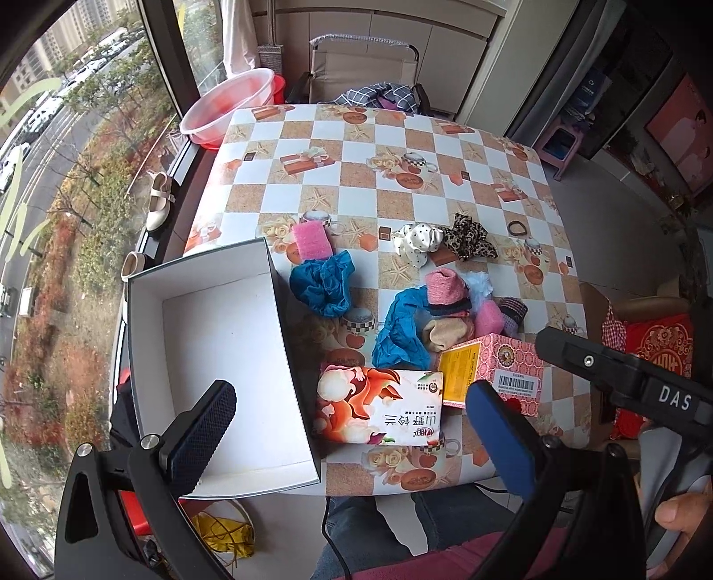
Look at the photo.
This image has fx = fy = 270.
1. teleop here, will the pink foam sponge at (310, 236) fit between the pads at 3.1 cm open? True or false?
False
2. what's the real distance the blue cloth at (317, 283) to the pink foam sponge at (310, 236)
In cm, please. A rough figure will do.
8 cm
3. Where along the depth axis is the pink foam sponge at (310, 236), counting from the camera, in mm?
393 mm
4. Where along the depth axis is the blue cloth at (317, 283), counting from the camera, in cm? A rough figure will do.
35 cm
